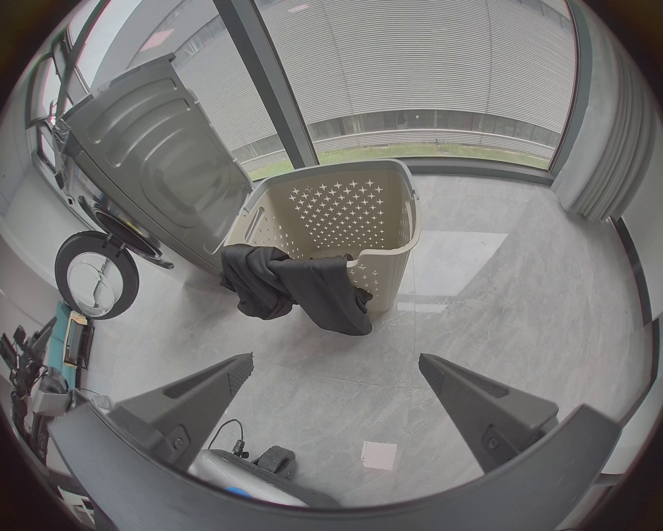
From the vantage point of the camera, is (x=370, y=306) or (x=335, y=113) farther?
(x=335, y=113)

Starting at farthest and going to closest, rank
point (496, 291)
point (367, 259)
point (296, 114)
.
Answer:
point (296, 114), point (496, 291), point (367, 259)

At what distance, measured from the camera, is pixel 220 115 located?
689 millimetres

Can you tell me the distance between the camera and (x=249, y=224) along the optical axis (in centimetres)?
41.4

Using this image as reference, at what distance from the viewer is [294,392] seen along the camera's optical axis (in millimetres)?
472

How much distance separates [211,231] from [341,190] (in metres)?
0.416

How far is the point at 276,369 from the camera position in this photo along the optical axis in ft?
1.714

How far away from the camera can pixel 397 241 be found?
0.510m

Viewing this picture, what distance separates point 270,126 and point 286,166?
0.249m

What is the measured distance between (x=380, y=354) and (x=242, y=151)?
1.215 meters

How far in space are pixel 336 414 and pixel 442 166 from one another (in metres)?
1.115

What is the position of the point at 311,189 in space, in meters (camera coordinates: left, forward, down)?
(0.054, 0.453, -0.200)

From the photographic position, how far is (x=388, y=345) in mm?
480

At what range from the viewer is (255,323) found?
2.054 ft

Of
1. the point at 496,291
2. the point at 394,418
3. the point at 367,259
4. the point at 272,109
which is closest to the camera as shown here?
the point at 367,259

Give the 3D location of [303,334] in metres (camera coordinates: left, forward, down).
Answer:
(0.095, 0.561, 0.230)

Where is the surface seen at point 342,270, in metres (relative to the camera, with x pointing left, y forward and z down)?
(-0.017, 0.285, 0.009)

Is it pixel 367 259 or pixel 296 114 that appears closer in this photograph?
pixel 367 259

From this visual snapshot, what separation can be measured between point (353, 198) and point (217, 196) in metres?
0.434

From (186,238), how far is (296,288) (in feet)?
1.204

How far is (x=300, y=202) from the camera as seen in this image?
1.626ft

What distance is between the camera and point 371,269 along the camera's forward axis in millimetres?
289

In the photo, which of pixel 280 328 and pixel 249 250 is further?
pixel 280 328
